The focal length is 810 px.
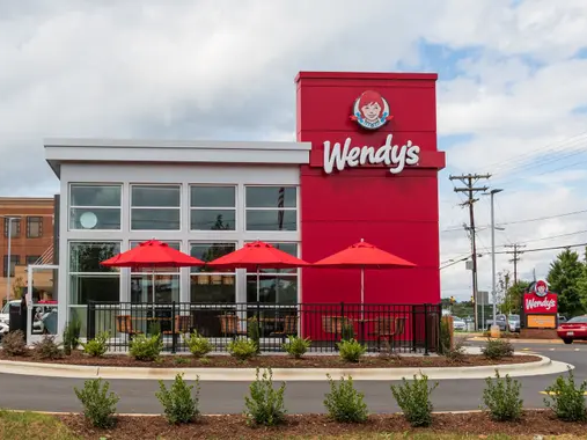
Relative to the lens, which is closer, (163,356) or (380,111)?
(163,356)

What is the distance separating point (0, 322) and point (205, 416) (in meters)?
24.9

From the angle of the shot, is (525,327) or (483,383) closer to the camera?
(483,383)

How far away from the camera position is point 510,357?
2087 centimetres

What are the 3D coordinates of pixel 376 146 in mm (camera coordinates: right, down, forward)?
(2645, -2332, 25559)

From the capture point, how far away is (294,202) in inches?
1000

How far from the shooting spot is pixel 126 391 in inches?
568

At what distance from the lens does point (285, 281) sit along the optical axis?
24907 mm

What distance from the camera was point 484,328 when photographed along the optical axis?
7248 centimetres

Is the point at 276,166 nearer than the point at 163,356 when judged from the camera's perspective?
No

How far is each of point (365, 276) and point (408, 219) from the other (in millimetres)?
2277

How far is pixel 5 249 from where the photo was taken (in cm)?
7823

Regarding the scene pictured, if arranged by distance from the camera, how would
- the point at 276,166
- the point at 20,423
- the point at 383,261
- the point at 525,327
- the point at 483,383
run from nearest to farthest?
the point at 20,423
the point at 483,383
the point at 383,261
the point at 276,166
the point at 525,327

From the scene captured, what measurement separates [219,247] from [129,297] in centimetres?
311

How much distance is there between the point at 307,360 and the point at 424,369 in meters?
2.71

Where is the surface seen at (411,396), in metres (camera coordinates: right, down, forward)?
(1.58, 2.37, 10.80)

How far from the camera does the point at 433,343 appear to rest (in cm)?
2112

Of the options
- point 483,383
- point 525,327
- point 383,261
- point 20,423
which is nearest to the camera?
point 20,423

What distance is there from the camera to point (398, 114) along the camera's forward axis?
2579 centimetres

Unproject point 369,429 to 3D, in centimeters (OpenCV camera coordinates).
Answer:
(100, 272, 1051)

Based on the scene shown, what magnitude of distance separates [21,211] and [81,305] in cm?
5816

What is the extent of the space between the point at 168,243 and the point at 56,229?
4.78 m

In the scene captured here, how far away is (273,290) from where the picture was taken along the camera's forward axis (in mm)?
24845
